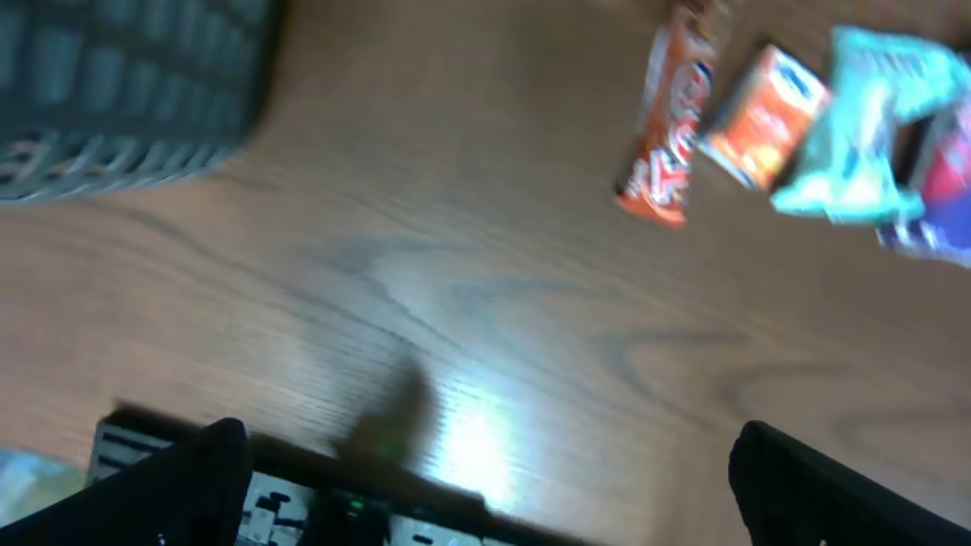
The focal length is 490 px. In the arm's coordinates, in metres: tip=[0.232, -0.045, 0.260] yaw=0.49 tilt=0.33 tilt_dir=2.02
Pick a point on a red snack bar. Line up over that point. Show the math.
Red snack bar: pixel (653, 197)
Spot straight below the gripper: (483, 271)
Error right in the picture ≈ 0.114 m
Error up in the picture ≈ 0.055 m
Picture right, in the arm's axes = (cos(yaw), sin(yaw)) = (cos(0.49), sin(0.49)) = (0.882, 0.471)
Picture up, in the arm's axes = (-sin(yaw), cos(yaw)) = (-0.471, 0.882)
Move = error right × picture right + error up × picture up = 0.114 × (0.882, 0.471) + 0.055 × (-0.471, 0.882) = (0.075, 0.102) m
Goal = tip + move = (0.232, -0.045) + (0.075, 0.102) = (0.307, 0.057) m
Length of the move = √(0.075² + 0.102²) = 0.127 m
Lined up before the move (within 0.02 m)? 0.127 ≥ 0.02, so no
